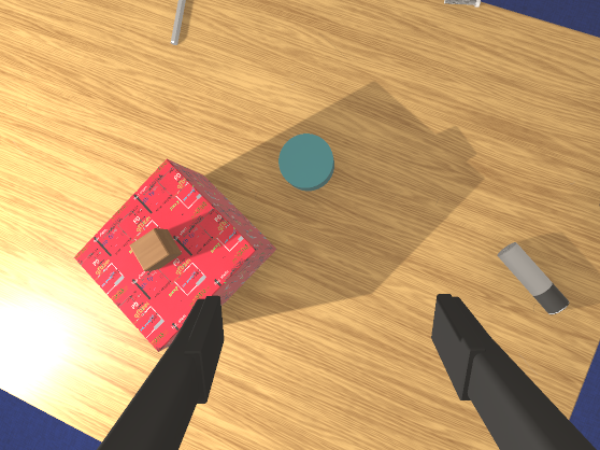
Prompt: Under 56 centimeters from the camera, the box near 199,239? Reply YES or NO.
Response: YES

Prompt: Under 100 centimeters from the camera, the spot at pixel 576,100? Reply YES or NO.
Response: YES

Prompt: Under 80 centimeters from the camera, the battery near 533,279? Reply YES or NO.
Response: YES

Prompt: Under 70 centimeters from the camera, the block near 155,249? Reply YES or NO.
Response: YES

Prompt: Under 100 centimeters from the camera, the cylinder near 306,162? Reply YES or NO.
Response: YES

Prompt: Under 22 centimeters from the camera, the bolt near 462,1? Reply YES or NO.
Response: NO

